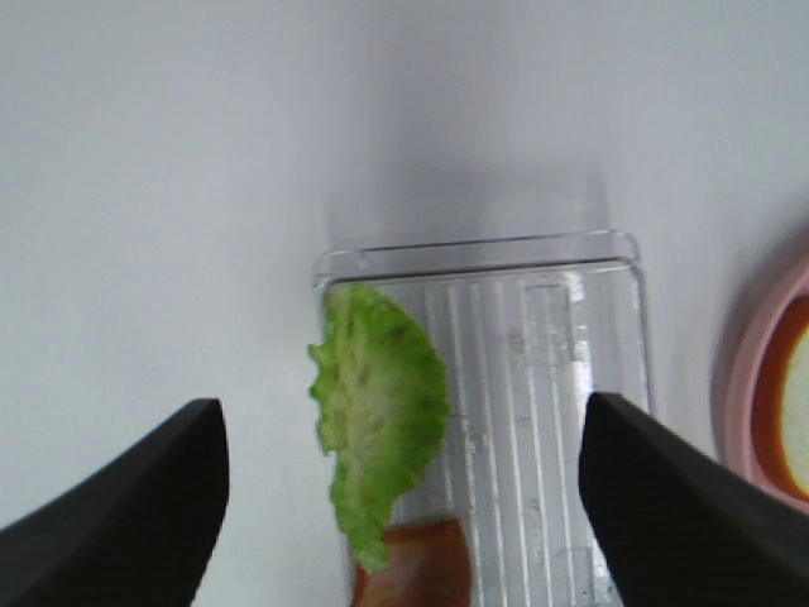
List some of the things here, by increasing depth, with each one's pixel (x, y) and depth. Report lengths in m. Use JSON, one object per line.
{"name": "bread slice", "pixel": [780, 414], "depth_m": 0.287}
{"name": "green lettuce leaf", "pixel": [379, 387], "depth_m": 0.291}
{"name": "pink bowl", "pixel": [741, 458], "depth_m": 0.292}
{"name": "brown food slice", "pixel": [767, 435], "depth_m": 0.293}
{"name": "brown food slice", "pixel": [430, 567], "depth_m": 0.298}
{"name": "clear plastic tray", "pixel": [525, 330], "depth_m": 0.302}

